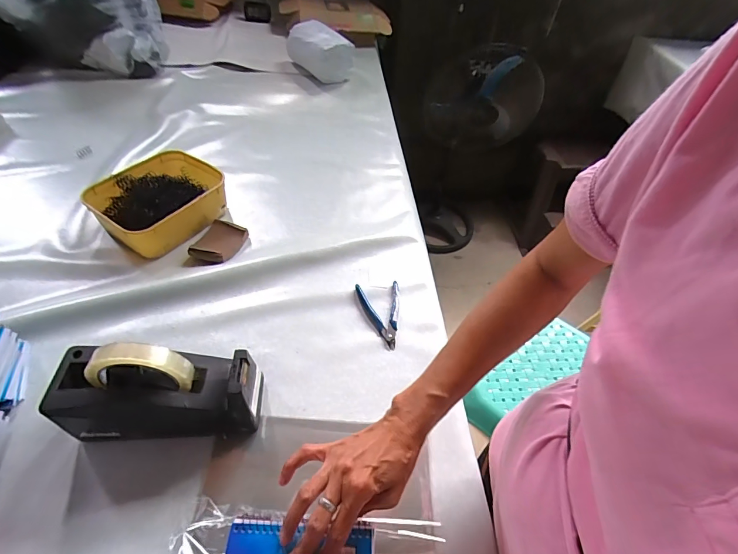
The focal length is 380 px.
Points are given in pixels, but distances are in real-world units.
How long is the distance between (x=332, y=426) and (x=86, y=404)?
0.871 feet

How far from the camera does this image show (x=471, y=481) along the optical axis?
445mm

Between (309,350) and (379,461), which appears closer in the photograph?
(379,461)

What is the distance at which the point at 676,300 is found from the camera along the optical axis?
0.618 ft

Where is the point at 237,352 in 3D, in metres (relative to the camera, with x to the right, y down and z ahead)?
(-0.150, 0.086, 0.436)

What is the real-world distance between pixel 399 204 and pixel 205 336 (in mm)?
436

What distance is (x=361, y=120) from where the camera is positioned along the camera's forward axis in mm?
1012

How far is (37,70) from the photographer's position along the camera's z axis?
1100 mm

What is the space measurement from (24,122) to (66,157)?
0.17m

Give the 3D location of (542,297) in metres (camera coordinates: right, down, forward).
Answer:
(0.174, 0.020, 0.384)

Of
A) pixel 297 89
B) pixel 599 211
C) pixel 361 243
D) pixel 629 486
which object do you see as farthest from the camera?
pixel 297 89

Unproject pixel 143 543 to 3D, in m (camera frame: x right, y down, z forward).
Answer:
(-0.229, 0.271, 0.389)

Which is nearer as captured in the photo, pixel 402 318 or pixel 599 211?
pixel 599 211

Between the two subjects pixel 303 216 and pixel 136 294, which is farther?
pixel 303 216

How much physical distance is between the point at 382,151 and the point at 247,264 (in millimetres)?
474

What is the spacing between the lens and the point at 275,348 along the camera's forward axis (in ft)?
1.80

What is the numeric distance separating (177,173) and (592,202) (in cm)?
73.4

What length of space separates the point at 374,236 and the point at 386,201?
0.12 m

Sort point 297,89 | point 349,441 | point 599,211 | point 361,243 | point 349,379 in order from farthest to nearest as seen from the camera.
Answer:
point 297,89, point 361,243, point 349,379, point 349,441, point 599,211

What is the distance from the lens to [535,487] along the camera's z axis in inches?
12.89

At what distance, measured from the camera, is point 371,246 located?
69.6cm

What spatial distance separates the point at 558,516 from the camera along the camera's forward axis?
30.0 centimetres

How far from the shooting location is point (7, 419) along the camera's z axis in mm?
453
